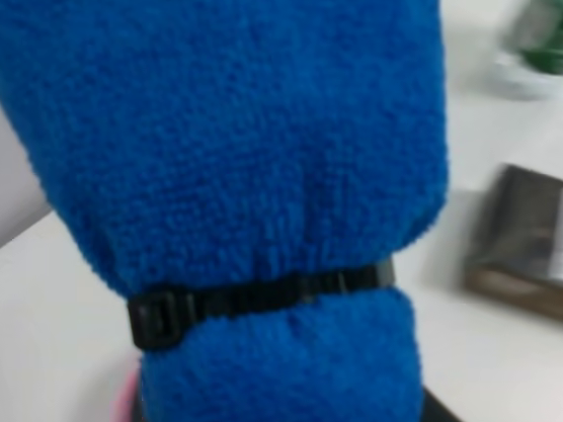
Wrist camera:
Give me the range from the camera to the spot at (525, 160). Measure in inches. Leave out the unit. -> 15.7
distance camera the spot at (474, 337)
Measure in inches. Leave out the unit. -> 13.1
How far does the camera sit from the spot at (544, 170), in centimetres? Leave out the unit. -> 39.5
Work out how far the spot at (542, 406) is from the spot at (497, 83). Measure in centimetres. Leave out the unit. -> 22.2
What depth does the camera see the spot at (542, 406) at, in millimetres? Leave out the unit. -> 316
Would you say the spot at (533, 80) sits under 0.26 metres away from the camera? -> no
